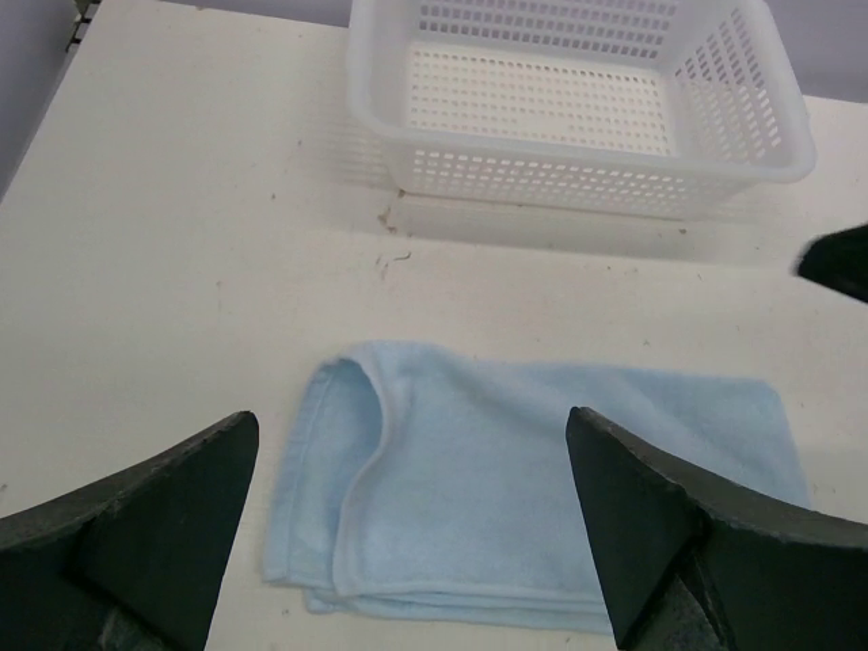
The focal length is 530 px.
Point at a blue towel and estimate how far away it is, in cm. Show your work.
Pixel: (426, 502)
Edge pixels: (529, 625), (548, 364)
Size in the image = √((548 − 529)² + (625 − 364)²) = 262 px
Physical size ≈ 17.7 cm
Distance = focal length × physical size / size in the image = 530 × 17.7 / 262 = 35.8 cm
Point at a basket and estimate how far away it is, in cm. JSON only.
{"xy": [640, 107], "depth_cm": 53.3}
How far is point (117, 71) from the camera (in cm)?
47.4
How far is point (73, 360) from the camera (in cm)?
36.2
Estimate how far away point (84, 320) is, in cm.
37.4
